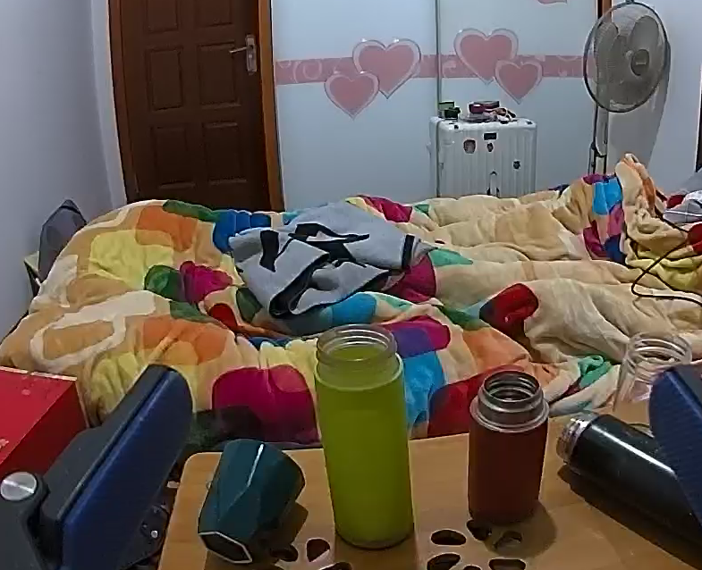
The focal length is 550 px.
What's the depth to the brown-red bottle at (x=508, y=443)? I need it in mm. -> About 376 millimeters from the camera.
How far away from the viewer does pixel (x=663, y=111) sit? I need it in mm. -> It's about 1858 millimeters away.
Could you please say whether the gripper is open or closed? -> The gripper is open, with its two blue jaws wide apart.
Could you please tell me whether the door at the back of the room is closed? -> Yes, it is closed.
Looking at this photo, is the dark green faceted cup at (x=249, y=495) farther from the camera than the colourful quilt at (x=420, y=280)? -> Nope.
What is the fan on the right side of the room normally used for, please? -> It is normally used to move air around and keep people cool.
